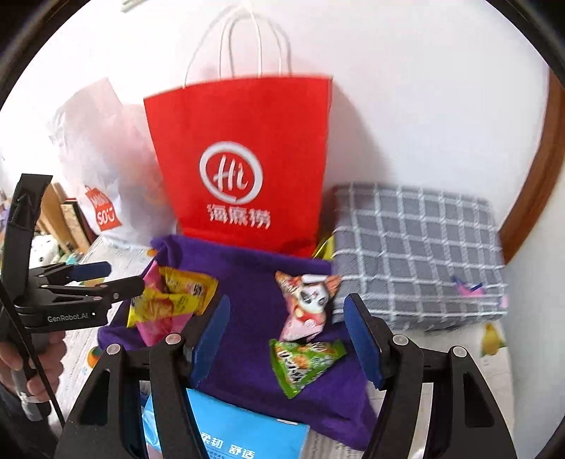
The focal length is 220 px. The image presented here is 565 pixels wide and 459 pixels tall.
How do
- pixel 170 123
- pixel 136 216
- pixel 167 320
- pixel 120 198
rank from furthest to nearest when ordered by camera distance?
pixel 136 216
pixel 120 198
pixel 167 320
pixel 170 123

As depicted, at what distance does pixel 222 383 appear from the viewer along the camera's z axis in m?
0.204

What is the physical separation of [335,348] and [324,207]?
0.237 m

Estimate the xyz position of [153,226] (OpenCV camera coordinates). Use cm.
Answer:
(-23.1, -2.5, 32.7)

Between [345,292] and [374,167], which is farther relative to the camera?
[374,167]

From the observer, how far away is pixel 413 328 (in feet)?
0.812

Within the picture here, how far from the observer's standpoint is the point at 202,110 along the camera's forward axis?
0.642ft

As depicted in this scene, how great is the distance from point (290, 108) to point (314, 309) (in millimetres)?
209

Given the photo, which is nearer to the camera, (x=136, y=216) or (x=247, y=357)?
(x=247, y=357)

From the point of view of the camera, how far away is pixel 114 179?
0.241 m

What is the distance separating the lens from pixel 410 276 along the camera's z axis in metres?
0.261

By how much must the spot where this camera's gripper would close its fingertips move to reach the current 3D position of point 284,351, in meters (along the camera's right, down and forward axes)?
(-0.004, 0.082, 0.082)

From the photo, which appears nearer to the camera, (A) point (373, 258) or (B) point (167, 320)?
(B) point (167, 320)

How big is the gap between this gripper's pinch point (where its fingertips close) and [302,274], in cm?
18.3

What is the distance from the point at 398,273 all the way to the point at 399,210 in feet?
0.377

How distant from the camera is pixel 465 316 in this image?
0.220m

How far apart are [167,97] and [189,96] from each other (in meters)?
0.031

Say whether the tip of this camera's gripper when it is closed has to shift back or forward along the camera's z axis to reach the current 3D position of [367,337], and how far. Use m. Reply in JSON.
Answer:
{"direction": "back", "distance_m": 0.051}

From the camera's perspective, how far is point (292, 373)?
0.648 ft

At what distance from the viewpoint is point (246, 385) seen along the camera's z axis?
0.679 feet

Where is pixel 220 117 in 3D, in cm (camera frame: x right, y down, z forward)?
(-7.1, -13.3, 20.0)

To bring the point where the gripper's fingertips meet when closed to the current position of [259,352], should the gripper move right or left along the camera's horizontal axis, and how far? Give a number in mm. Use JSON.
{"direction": "left", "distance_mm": 35}

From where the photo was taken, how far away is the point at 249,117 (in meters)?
0.199

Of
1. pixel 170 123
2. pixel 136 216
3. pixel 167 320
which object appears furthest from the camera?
pixel 136 216

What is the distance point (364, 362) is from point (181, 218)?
33.2 cm

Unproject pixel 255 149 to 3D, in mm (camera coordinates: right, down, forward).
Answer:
(-35, -100, 223)

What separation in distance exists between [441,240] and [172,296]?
16.19 inches
